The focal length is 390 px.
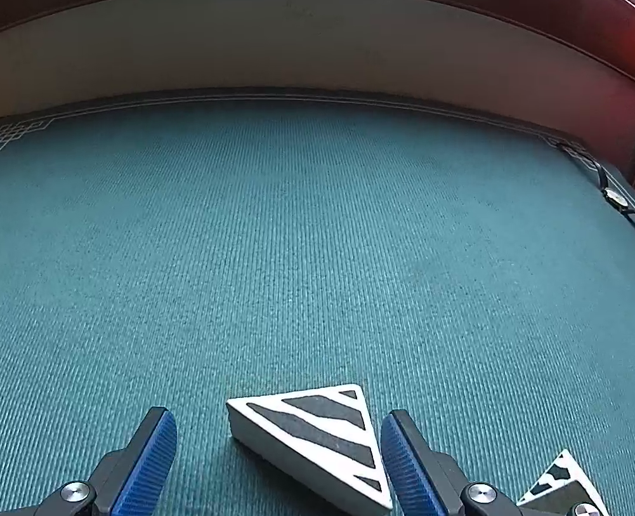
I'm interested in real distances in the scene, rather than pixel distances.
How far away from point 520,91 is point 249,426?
1.612 ft

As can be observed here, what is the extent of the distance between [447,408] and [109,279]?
17.2 cm

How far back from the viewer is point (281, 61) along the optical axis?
14.97 inches

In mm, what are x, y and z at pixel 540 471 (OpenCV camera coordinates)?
(97, 85, 127)

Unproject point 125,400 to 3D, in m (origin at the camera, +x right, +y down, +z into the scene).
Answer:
(-0.076, 0.055, 0.134)

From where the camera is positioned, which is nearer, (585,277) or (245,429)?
(245,429)

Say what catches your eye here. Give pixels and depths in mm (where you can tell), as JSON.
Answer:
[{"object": "wristwatch", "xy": [618, 200]}, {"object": "smaller striped block", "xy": [561, 485], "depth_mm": 96}]

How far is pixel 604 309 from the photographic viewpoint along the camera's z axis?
0.206 m

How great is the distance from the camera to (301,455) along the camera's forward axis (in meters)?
0.102

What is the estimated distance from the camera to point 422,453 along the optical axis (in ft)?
0.295

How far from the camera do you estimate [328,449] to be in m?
0.102

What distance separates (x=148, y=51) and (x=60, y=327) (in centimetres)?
32.5

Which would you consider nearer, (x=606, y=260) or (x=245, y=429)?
(x=245, y=429)

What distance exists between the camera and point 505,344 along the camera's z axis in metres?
0.176

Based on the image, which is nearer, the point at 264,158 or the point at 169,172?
the point at 169,172

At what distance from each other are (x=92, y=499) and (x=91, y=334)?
0.111 metres

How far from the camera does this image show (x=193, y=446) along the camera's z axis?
0.125 meters

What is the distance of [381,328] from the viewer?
0.575ft
